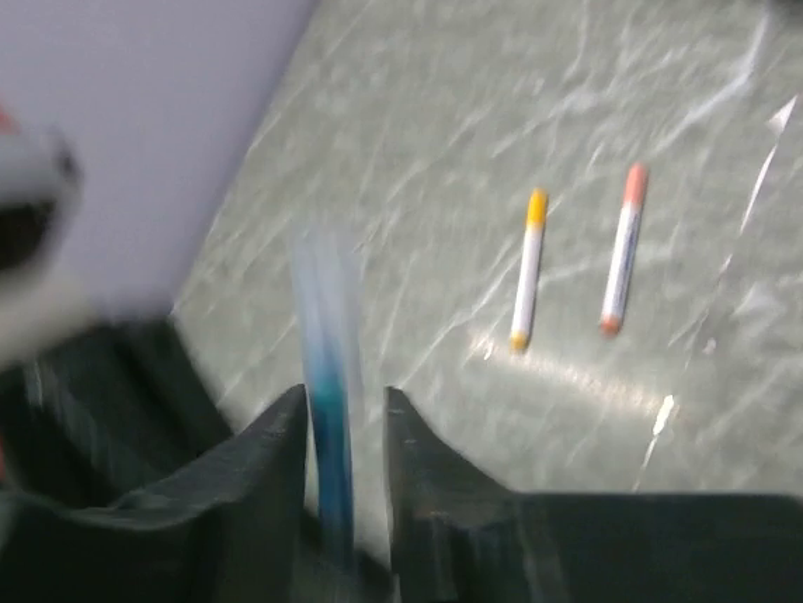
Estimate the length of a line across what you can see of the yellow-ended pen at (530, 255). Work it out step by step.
Physical span ≈ 12.7 cm
Opposite edges: (518, 351), (539, 190)
Apparent span = √((539 − 518)² + (351 − 190)²) = 162 px
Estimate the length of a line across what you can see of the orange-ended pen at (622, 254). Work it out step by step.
Physical span ≈ 12.4 cm
Opposite edges: (609, 333), (639, 164)
Apparent span = √((639 − 609)² + (333 − 164)²) = 172 px
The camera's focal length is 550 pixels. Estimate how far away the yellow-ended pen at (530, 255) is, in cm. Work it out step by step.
Depth = focal length × physical span ÷ apparent span = 550 × 12.7 ÷ 162 = 43.1 cm
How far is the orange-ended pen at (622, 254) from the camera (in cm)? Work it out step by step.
Depth = focal length × physical span ÷ apparent span = 550 × 12.4 ÷ 172 = 39.7 cm
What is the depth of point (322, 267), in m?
0.529
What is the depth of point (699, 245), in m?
0.360
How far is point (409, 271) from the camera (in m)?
0.476
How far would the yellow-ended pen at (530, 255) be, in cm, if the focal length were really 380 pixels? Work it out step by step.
Depth = focal length × physical span ÷ apparent span = 380 × 12.7 ÷ 162 = 29.8 cm
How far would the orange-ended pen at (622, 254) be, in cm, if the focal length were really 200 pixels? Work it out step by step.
Depth = focal length × physical span ÷ apparent span = 200 × 12.4 ÷ 172 = 14.4 cm
